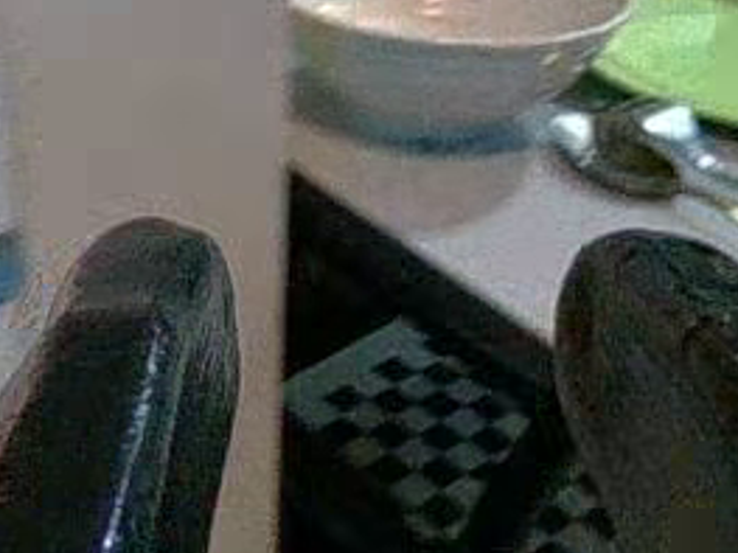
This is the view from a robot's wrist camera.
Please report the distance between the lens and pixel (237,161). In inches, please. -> It's roughly 14.3in from the lens.
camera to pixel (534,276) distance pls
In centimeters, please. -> Close to 42.0cm.
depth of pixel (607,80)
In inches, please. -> Maybe 21.8in.
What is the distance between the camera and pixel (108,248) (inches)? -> Maybe 3.7in.
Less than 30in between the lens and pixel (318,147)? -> yes
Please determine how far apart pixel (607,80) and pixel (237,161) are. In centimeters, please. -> Roughly 25.4cm.
